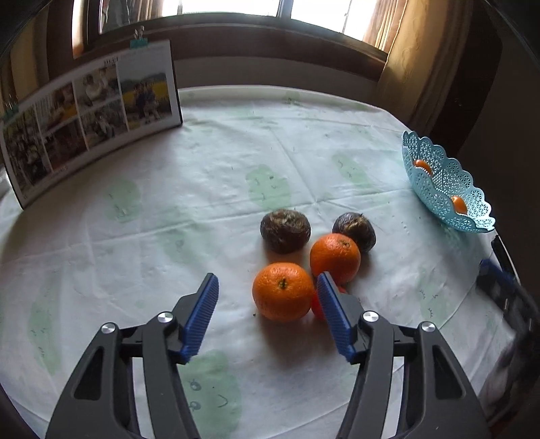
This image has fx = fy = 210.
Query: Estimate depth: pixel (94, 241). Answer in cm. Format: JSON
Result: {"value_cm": 14.0}
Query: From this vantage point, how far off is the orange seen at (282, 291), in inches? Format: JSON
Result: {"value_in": 4.5}
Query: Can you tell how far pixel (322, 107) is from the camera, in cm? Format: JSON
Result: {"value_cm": 38.3}
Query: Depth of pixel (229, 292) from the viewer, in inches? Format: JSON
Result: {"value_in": 5.5}
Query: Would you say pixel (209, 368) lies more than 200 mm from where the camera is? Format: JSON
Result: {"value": false}
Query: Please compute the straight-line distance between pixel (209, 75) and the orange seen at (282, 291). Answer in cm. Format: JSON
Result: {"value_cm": 67.1}
